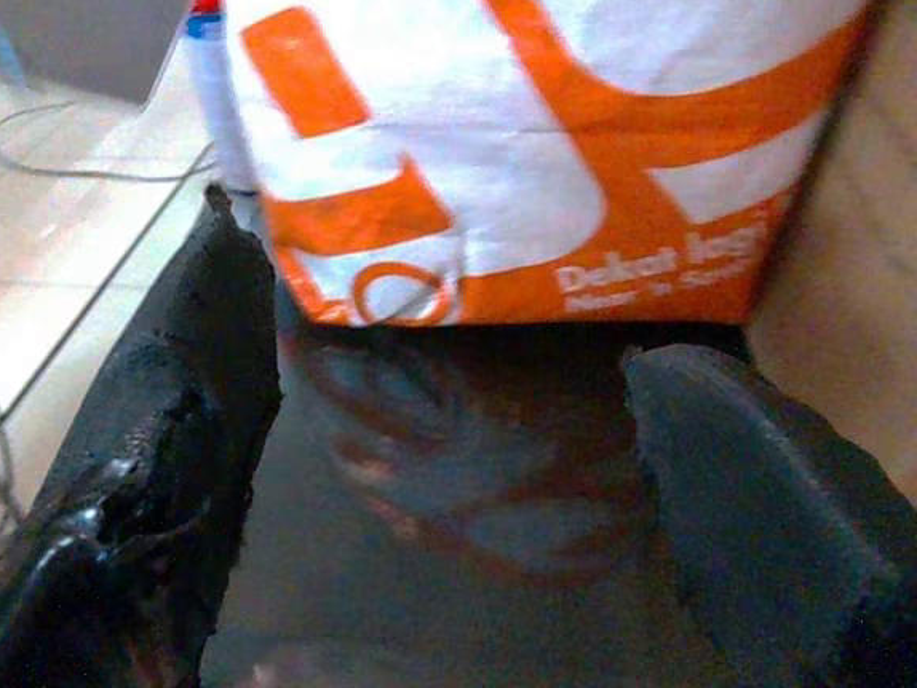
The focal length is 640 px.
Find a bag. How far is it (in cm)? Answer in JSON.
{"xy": [521, 122], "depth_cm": 27.7}
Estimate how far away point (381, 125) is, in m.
0.29
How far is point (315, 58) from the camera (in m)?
0.29
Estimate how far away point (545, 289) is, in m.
0.33
